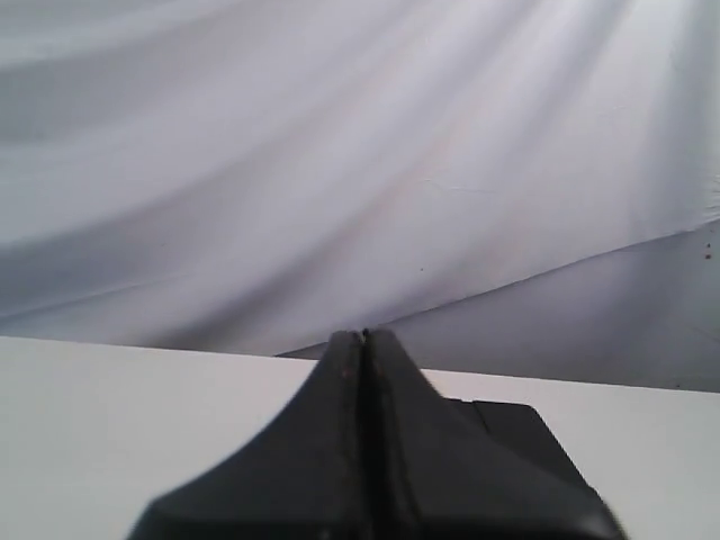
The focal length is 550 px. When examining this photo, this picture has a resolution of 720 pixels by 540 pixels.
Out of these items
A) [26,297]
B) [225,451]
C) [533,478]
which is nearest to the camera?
[533,478]

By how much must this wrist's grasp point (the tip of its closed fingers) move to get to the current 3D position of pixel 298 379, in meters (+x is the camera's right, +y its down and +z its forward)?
(-0.073, 0.129, 0.544)

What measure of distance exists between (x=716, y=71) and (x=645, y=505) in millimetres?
673

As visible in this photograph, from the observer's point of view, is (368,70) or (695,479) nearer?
(695,479)

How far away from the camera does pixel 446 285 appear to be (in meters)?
0.957

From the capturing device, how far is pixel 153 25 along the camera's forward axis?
791 millimetres

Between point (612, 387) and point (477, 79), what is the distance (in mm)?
482

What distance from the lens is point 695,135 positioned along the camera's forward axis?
883mm

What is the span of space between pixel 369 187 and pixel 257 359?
0.332 metres

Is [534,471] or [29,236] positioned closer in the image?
[534,471]

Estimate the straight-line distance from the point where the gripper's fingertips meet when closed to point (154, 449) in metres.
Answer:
0.459

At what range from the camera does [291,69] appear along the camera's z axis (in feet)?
2.703

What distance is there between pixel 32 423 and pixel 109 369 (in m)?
0.122

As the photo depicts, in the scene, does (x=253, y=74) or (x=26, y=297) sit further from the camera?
(x=26, y=297)

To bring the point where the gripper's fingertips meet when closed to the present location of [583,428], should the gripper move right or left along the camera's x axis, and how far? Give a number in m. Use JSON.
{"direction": "right", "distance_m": 0.250}

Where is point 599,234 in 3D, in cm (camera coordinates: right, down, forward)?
(40.8, -1.8, 94.5)

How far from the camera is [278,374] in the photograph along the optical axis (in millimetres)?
675

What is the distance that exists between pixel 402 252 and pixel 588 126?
1.175 feet

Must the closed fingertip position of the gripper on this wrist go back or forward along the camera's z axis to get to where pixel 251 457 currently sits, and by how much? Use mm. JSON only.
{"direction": "back", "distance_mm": 51}

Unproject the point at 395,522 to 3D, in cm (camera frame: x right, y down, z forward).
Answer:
(0.4, 3.1, 6.3)

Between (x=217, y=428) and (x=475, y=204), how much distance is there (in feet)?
1.807

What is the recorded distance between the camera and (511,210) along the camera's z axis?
0.923 m

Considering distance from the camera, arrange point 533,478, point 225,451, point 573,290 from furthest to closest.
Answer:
1. point 573,290
2. point 225,451
3. point 533,478

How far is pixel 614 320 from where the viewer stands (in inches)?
39.56

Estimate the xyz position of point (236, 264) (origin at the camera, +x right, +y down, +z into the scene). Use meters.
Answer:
(-0.197, 0.032, 0.901)

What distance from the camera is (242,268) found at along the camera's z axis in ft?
2.967

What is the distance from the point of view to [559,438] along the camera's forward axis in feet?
1.960
